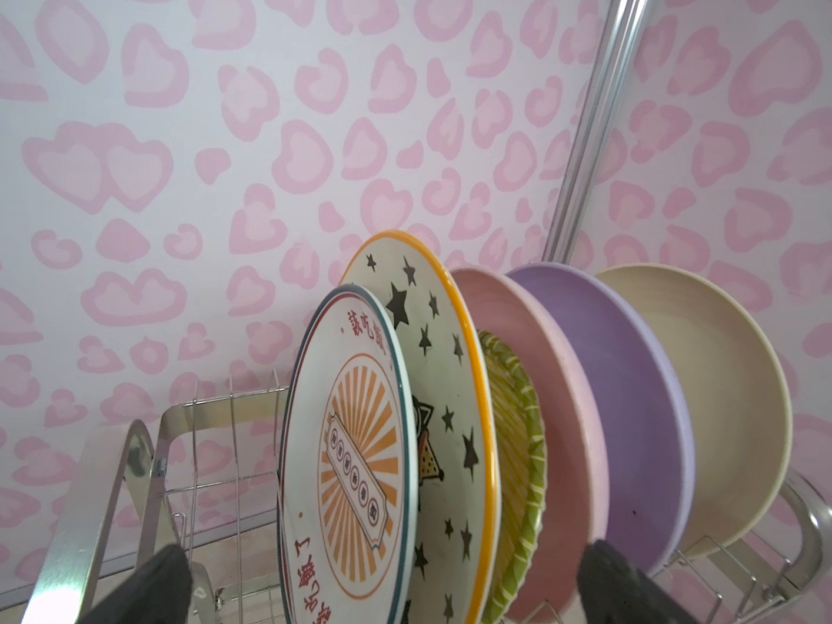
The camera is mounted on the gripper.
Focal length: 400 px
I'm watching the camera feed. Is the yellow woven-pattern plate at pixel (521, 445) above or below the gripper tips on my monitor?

above

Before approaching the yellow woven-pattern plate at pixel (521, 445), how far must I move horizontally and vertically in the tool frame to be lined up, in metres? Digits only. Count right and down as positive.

0.063, 0.033

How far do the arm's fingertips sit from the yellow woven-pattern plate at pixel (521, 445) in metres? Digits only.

0.106

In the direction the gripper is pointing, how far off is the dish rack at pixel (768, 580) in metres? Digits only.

0.087

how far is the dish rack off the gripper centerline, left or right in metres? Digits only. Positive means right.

0.225

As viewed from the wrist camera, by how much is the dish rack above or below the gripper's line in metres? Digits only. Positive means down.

0.132

